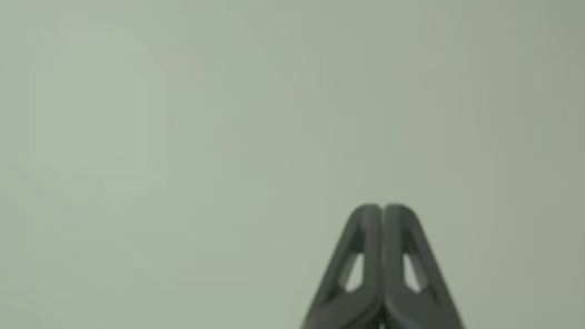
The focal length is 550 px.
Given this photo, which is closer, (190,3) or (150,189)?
(190,3)

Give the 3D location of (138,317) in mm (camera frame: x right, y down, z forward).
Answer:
(-219, 222, 821)

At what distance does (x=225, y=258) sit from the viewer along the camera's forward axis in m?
0.766

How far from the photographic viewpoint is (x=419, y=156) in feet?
2.194

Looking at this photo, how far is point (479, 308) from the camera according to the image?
2.425 feet

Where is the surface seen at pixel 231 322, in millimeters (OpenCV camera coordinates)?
(-87, 231, 807)

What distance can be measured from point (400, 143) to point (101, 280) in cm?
45.9

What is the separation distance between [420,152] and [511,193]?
13.2cm

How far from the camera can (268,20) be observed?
0.637 meters

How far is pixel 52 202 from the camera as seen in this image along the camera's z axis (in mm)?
766

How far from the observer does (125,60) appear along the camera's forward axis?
26.75 inches

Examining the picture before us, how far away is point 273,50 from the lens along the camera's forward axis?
64.9 cm

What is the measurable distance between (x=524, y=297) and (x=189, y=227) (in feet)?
1.552

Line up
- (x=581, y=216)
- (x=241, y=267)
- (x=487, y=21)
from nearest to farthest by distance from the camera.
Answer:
(x=487, y=21)
(x=581, y=216)
(x=241, y=267)

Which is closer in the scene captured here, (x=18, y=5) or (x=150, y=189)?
(x=18, y=5)

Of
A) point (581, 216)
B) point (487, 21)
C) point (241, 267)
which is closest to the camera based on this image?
point (487, 21)

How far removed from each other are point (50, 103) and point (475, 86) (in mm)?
509

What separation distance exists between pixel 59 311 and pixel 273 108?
0.446m

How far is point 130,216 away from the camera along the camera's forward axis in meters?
0.758

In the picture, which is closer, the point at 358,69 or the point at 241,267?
the point at 358,69

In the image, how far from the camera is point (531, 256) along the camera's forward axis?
0.699 metres

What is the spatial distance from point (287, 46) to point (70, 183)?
336 mm

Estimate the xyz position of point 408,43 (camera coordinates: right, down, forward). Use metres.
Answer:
(0.133, -0.139, 0.621)
